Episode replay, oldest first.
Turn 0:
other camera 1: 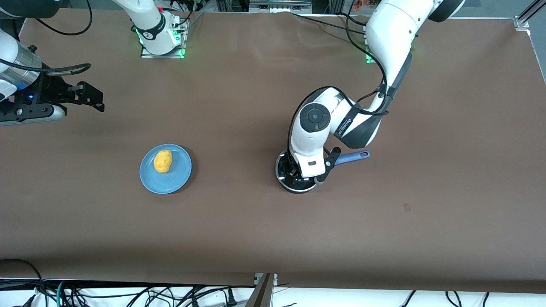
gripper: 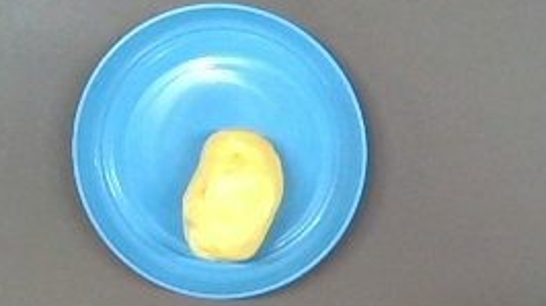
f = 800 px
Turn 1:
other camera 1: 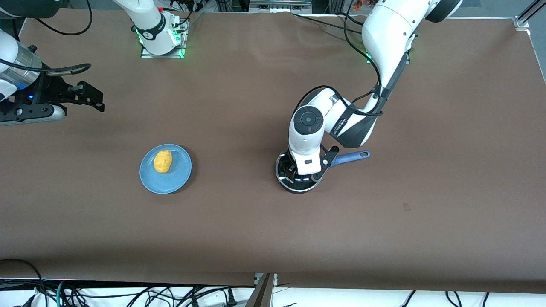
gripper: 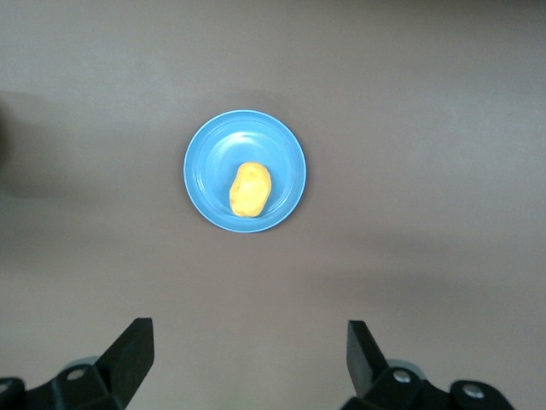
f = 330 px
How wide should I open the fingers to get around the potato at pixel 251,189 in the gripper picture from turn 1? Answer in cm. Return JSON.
{"estimate_cm": 5.8}
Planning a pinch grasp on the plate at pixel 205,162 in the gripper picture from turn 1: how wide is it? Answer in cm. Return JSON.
{"estimate_cm": 19.9}
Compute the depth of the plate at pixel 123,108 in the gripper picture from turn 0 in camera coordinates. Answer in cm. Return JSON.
{"estimate_cm": 53.8}
